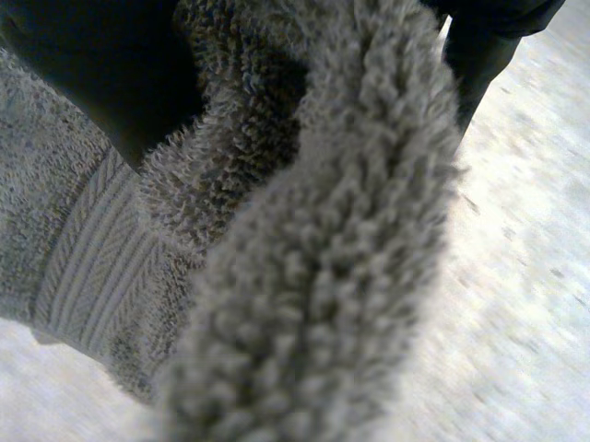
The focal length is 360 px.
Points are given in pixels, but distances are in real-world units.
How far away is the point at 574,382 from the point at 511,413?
122 mm

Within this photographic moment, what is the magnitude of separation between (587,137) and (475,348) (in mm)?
525

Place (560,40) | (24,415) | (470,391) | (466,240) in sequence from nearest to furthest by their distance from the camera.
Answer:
(24,415) → (470,391) → (466,240) → (560,40)

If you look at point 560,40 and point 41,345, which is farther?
point 560,40

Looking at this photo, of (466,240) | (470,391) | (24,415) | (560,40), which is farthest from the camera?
(560,40)

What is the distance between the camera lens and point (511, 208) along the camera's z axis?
0.626m

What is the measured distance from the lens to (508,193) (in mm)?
637

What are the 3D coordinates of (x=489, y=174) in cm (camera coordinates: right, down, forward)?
(35.3, -7.8, 64.6)

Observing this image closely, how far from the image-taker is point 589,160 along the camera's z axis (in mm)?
704

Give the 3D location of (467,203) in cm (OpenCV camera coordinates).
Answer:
(29.9, -2.6, 61.5)

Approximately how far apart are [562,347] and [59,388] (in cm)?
68.7

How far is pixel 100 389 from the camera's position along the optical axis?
0.414 meters

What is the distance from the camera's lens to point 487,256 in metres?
0.581

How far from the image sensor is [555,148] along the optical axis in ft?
2.300

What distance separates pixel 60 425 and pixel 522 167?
0.800 m

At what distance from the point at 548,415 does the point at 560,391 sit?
41mm

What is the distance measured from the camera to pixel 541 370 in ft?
1.721

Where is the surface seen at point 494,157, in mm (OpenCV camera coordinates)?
(373, -113, 664)

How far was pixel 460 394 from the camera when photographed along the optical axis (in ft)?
1.604

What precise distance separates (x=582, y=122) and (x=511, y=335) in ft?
1.644

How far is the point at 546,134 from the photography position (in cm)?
71.2

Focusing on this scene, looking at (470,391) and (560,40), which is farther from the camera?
(560,40)
